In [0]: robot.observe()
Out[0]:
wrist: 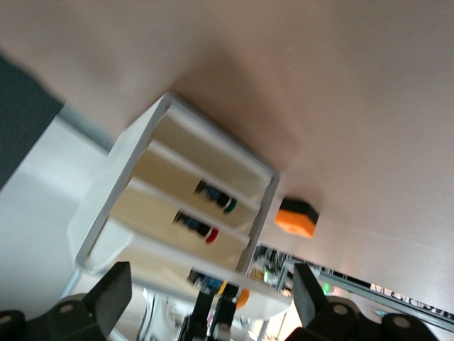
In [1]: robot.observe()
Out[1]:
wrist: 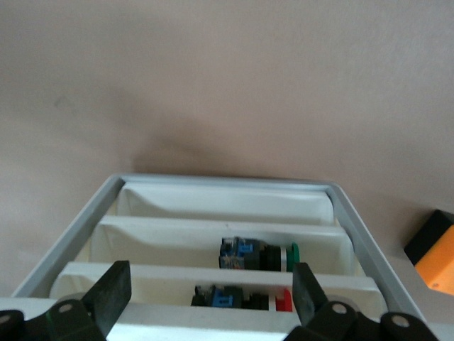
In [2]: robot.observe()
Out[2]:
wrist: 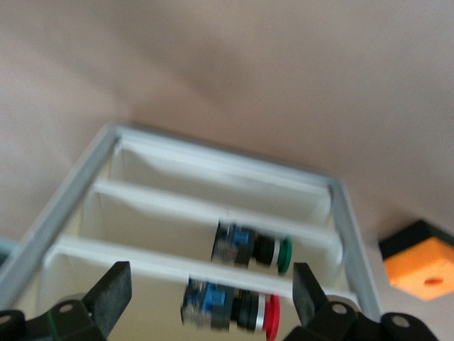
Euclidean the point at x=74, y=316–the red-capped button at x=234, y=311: 14.7cm.
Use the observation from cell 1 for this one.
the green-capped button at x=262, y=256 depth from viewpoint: 26.9cm.
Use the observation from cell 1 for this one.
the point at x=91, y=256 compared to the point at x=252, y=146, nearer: The point at x=91, y=256.
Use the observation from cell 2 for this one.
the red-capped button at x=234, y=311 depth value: 22.0cm.
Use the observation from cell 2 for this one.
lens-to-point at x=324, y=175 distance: 33.2cm.
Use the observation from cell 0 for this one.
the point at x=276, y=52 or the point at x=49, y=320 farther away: The point at x=276, y=52.
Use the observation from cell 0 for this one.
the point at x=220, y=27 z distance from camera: 28.8cm.
